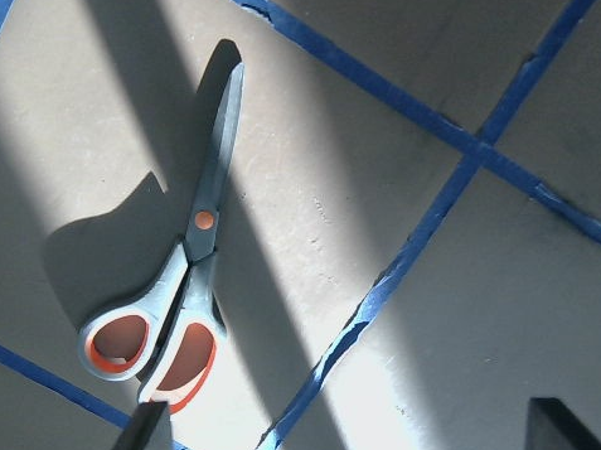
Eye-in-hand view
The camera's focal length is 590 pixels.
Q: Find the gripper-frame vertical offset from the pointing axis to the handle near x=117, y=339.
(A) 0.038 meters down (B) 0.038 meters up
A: A
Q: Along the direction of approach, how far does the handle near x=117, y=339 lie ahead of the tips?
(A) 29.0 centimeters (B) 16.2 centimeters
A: B
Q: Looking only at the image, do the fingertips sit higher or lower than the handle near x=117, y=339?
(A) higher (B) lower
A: B
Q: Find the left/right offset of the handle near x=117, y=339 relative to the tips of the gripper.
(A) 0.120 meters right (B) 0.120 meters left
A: B
